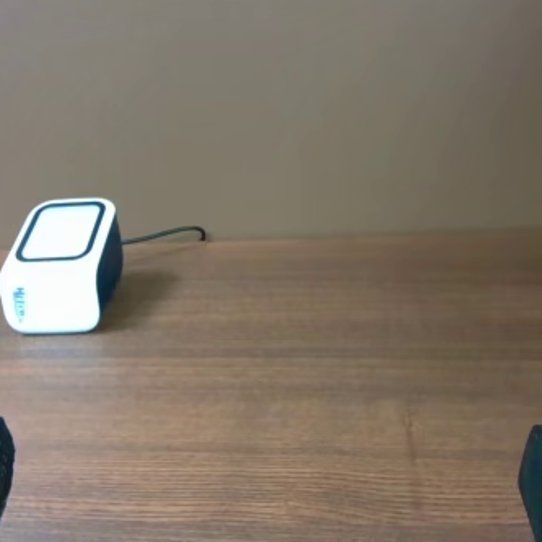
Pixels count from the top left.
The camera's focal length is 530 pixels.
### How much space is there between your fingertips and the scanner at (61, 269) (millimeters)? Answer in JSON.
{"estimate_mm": 405}

